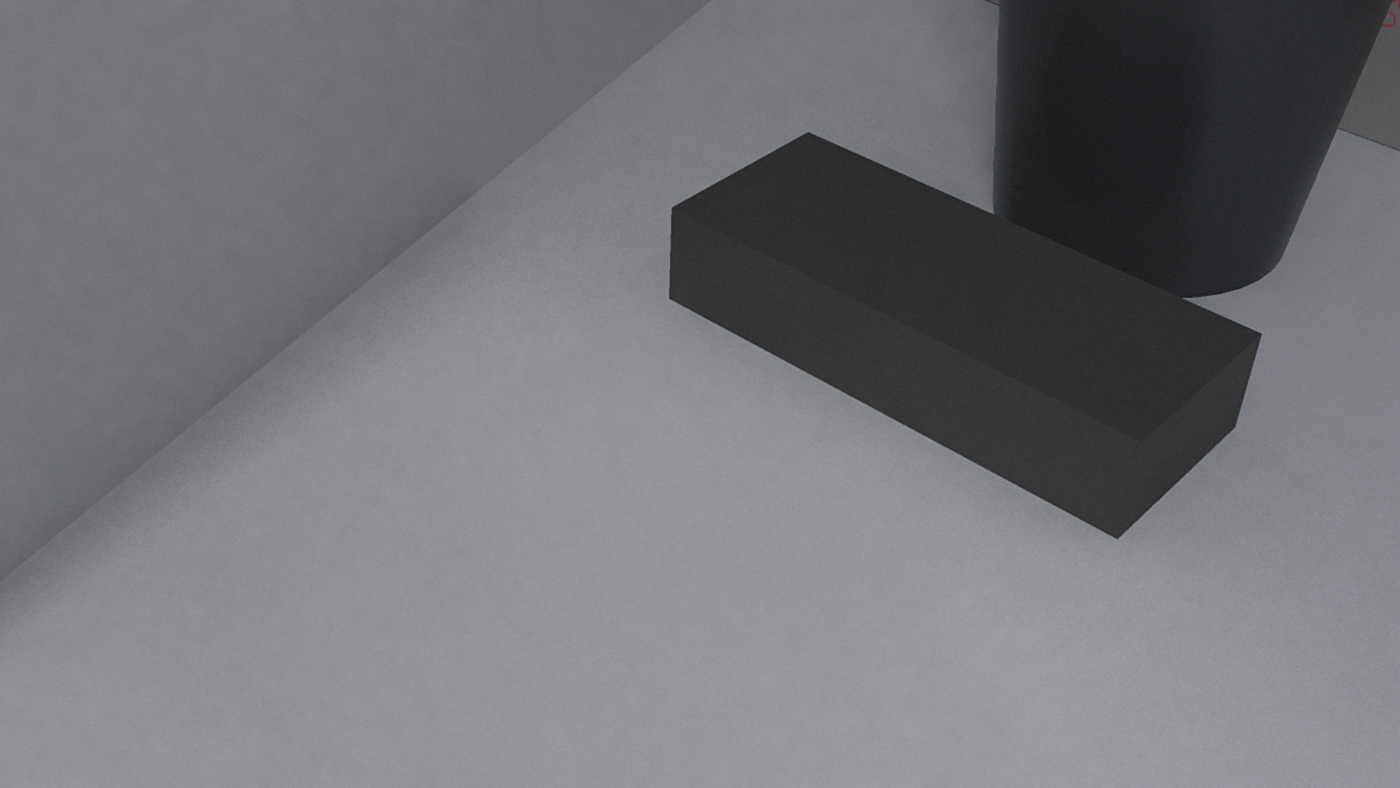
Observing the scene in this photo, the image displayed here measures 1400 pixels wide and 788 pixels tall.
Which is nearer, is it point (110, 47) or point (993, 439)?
point (110, 47)

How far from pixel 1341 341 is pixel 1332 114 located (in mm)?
40

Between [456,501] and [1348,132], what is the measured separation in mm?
218

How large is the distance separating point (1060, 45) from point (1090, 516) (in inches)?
3.30

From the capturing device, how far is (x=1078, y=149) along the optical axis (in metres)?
0.304

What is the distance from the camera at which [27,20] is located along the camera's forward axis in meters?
0.221

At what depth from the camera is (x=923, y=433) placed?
283 mm

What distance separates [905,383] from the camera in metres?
0.280

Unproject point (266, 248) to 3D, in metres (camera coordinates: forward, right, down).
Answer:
(0.282, -0.071, -0.024)

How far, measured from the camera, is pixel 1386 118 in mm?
362

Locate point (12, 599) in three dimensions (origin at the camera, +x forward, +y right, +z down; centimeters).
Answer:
(24.6, -9.8, 2.9)

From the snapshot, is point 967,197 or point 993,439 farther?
point 967,197

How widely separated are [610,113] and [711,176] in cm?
3.3

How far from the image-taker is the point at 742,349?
30.0 centimetres

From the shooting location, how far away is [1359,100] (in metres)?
0.365

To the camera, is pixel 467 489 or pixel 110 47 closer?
pixel 110 47

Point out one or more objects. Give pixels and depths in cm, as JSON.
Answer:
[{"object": "block", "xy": [964, 327], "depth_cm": 27.4}]

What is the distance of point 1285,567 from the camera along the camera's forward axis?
0.854 ft
